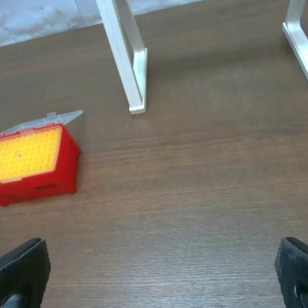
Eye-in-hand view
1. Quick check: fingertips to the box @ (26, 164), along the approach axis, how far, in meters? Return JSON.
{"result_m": 0.249}
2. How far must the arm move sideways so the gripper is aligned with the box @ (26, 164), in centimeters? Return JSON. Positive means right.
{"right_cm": -18.5}
